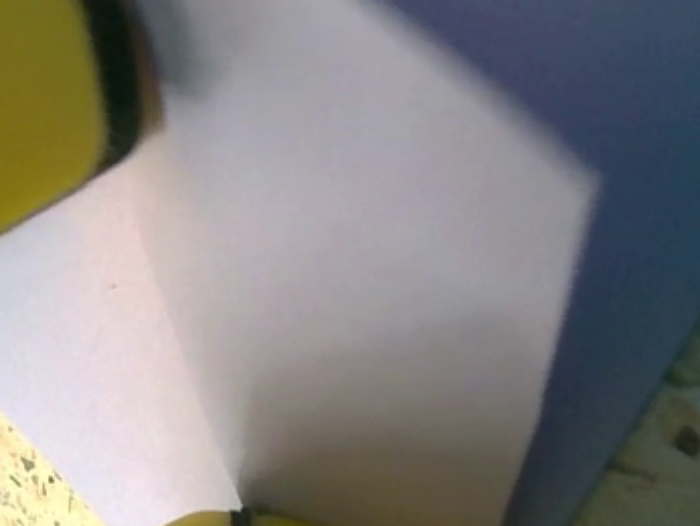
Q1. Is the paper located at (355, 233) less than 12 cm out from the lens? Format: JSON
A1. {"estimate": true}

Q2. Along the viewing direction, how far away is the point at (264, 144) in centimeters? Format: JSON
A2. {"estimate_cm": 7.7}

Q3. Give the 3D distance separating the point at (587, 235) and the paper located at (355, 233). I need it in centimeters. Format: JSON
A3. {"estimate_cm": 2.1}

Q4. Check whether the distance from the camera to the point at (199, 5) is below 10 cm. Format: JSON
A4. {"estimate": true}

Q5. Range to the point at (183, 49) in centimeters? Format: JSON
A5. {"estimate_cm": 8.1}

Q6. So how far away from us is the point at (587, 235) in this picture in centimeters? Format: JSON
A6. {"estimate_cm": 6.1}

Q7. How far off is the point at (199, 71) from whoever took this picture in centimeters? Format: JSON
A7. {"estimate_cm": 8.0}

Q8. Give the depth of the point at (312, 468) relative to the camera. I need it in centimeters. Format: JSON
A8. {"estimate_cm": 8.4}

